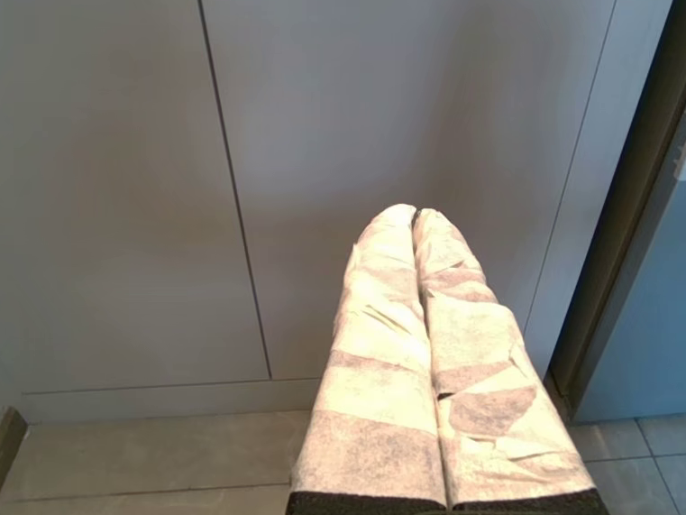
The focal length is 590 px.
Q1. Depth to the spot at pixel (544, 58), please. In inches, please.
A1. 27.5 inches.

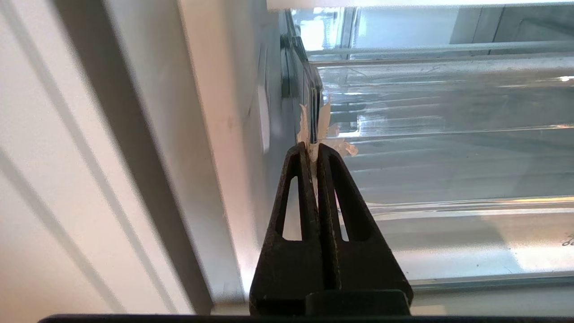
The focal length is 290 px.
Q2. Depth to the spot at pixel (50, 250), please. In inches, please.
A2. 9.3 inches.

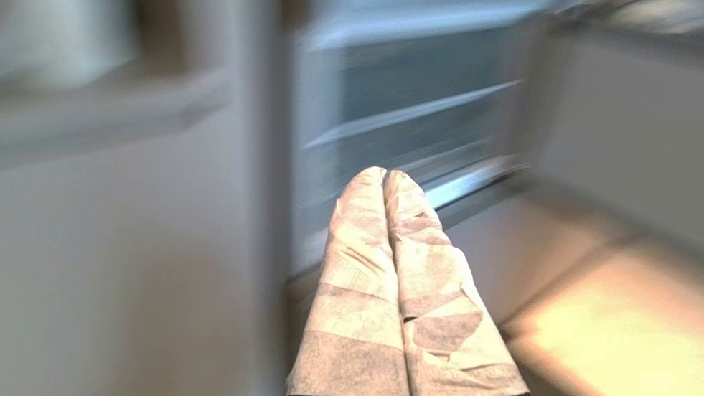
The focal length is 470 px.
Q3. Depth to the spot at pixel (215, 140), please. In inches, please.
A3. 21.2 inches.

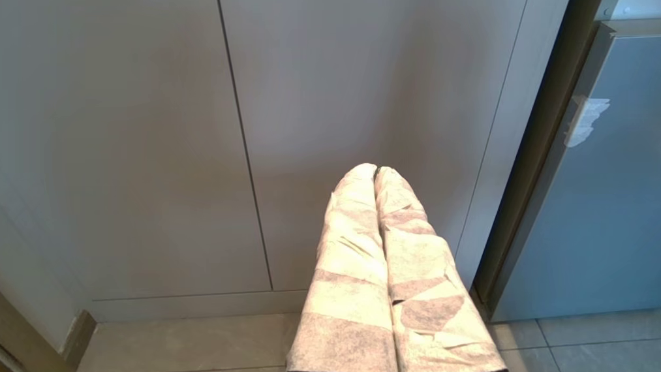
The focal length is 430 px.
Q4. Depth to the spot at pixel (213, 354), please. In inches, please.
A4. 42.1 inches.

